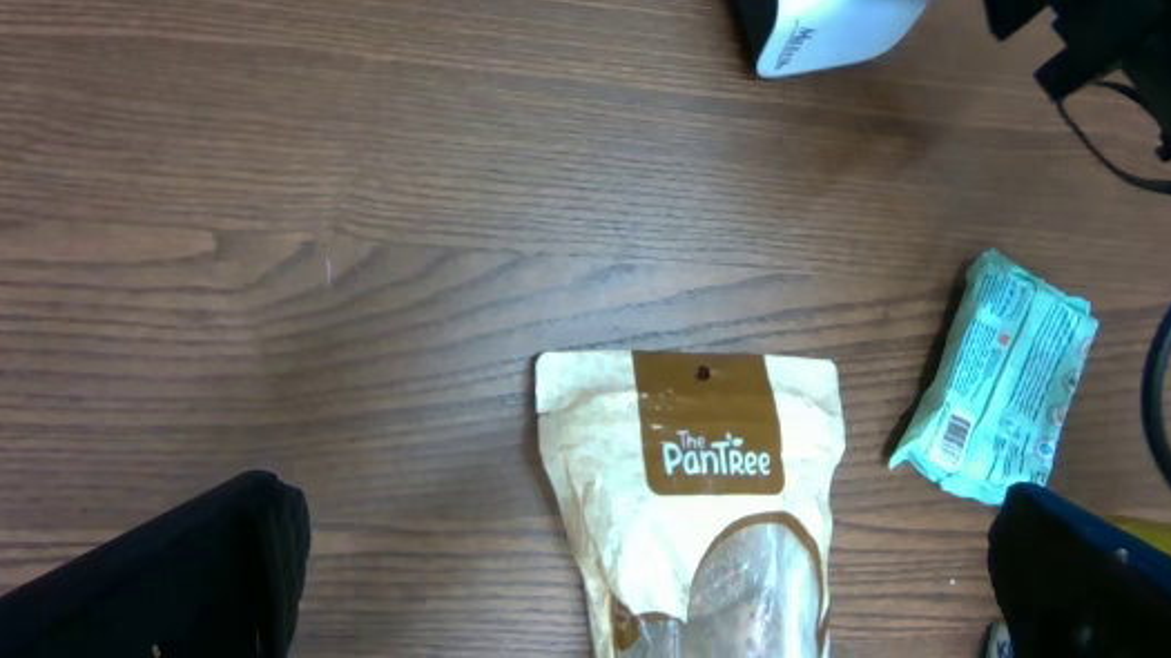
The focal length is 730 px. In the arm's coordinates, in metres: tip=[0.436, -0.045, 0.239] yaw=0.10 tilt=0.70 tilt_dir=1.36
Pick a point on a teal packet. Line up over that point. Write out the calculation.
Teal packet: pixel (980, 442)
Spot straight below the gripper: (505, 439)
Gap right in the picture ≈ 0.230 m
Gap up in the picture ≈ -0.001 m
Picture right, in the arm's axes = (cos(yaw), sin(yaw)) = (cos(0.10), sin(0.10)) = (0.995, 0.100)
Picture up, in the arm's axes = (-sin(yaw), cos(yaw)) = (-0.100, 0.995)
Move = gap right × picture right + gap up × picture up = 0.230 × (0.995, 0.100) + (-0.001) × (-0.100, 0.995) = (0.229, 0.022) m
Target = tip + move = (0.436, -0.045) + (0.229, 0.022) = (0.665, -0.023) m
Distance to move = √(0.229² + 0.022²) = 0.230 m
Lined up already (within 0.02 m)? 0.230 ≥ 0.02, so no
